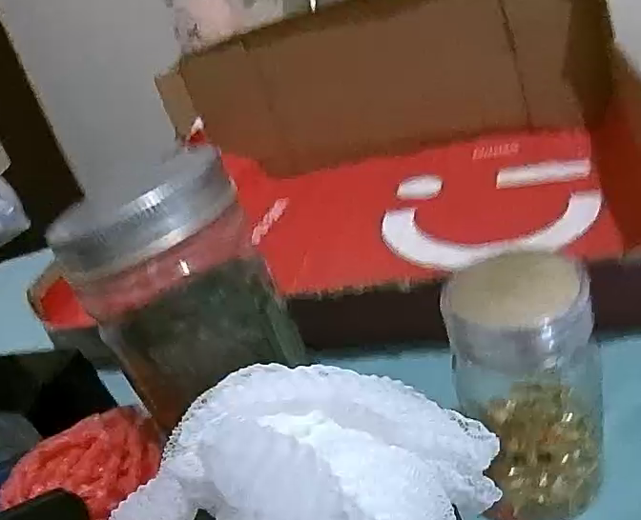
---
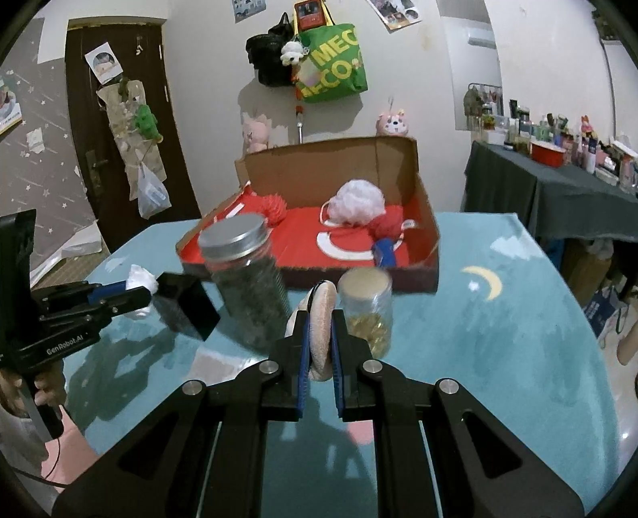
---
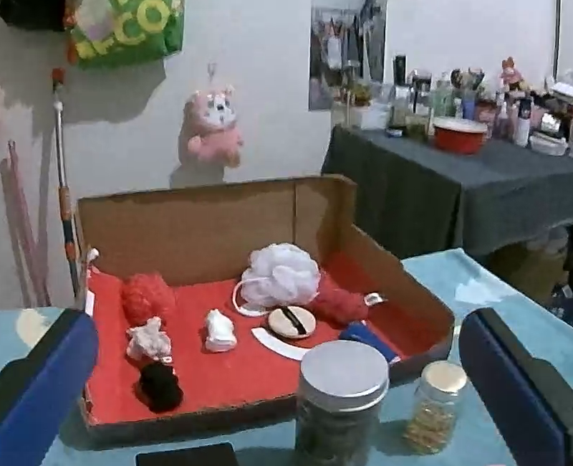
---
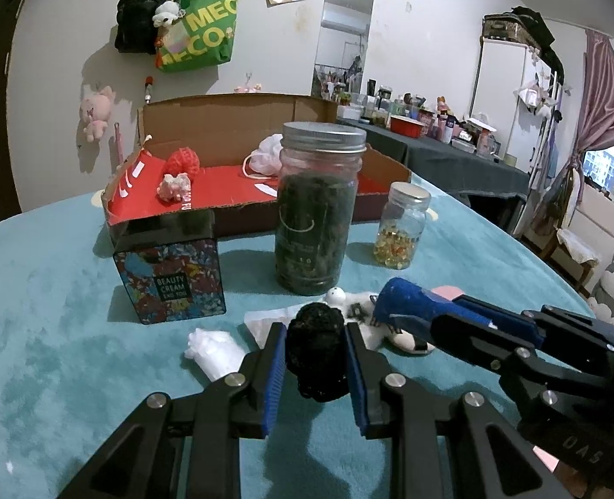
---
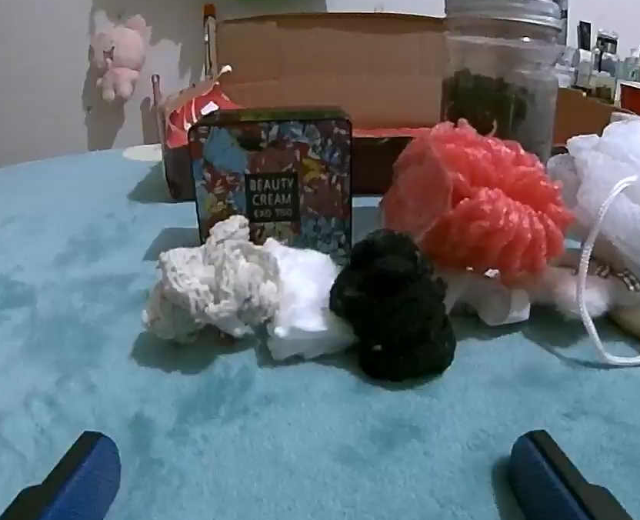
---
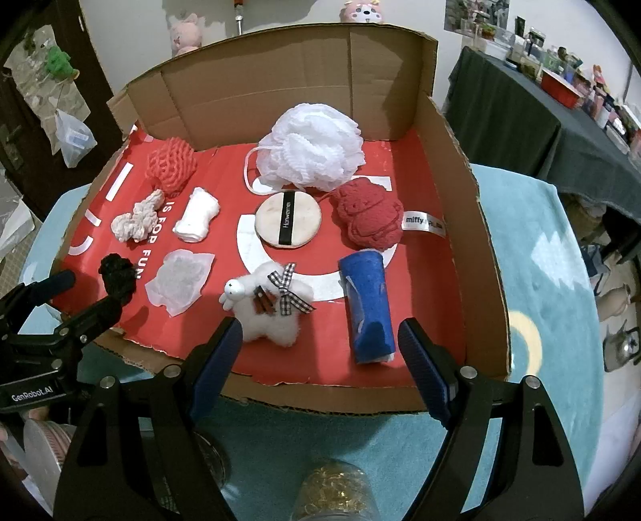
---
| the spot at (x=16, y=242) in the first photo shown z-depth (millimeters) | 1499 |
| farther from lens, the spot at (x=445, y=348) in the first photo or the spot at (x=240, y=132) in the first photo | spot at (x=240, y=132) in the first photo |
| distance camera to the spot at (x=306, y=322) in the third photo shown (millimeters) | 494 |
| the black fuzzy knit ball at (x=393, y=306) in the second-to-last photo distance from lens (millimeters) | 131 |
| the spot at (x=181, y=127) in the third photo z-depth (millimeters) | 1322 |
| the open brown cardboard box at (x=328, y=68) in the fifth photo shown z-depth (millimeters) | 504 |
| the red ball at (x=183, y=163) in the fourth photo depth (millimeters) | 347 |
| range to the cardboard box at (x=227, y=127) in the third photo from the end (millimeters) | 426 |
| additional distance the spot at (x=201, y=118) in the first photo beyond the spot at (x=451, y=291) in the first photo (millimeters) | 364 |
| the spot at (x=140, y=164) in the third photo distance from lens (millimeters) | 1322 |
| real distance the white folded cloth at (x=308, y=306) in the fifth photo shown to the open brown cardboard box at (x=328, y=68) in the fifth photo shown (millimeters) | 427 |
